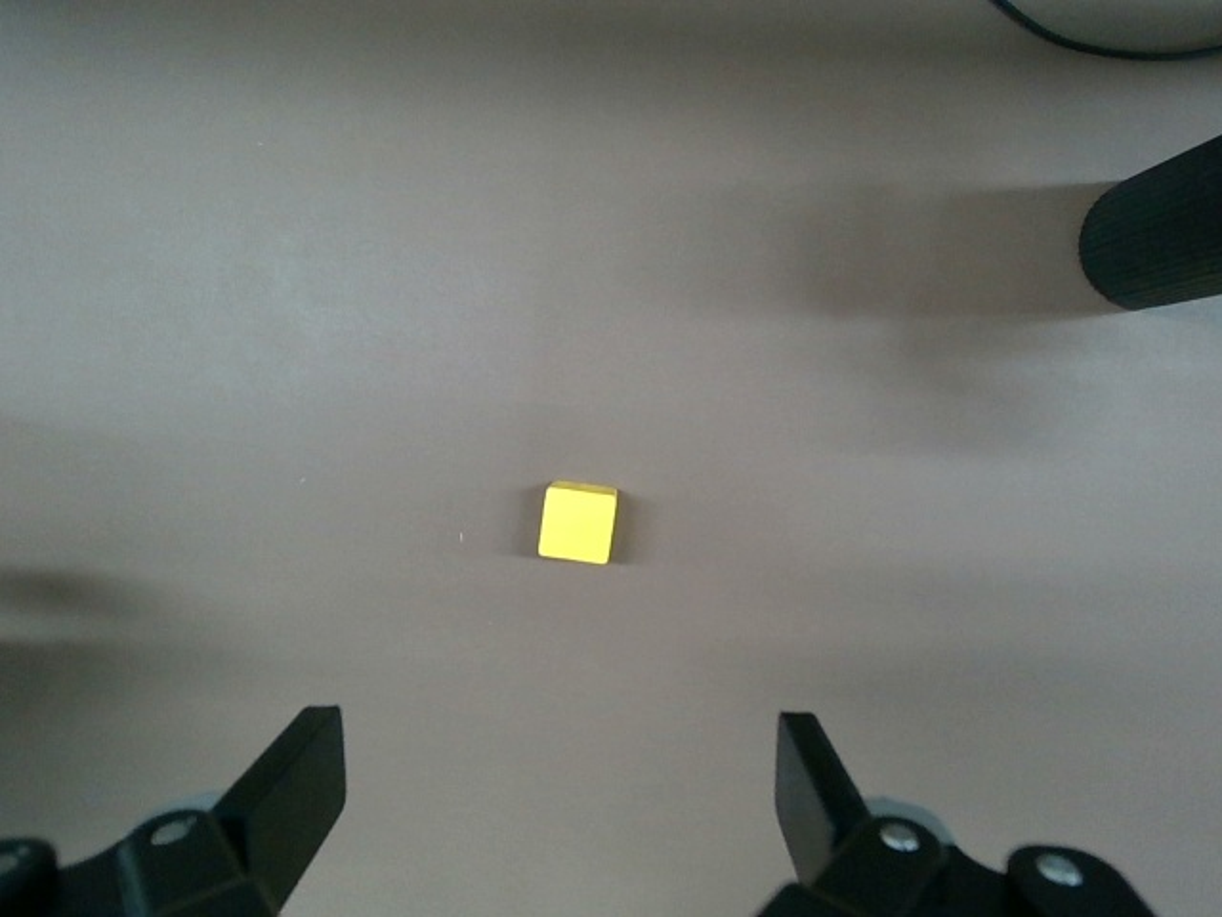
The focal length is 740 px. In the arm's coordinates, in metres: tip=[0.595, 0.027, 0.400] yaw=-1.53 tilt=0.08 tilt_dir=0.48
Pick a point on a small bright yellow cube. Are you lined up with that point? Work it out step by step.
Small bright yellow cube: pixel (579, 511)
Going straight down, the gripper lands at: (613, 523)
Gap right in the image: about -0.024 m
Gap up in the image: about 0.009 m
Image right, in the arm's axes = (cos(yaw), sin(yaw)) = (cos(-1.53), sin(-1.53)) = (0.041, -0.999)
Image up, in the arm's axes = (-sin(yaw), cos(yaw)) = (0.999, 0.041)
Move = gap right * image right + gap up * image up = -0.024 * (0.041, -0.999) + 0.009 * (0.999, 0.041) = (0.008, 0.024) m
New position = tip + move = (0.595, 0.027) + (0.008, 0.024) = (0.603, 0.051) m
Distance to move = sqrt(0.008^2 + 0.024^2) = 0.025 m
Lined up (within 0.02 m)? 0.025 >= 0.02, so no
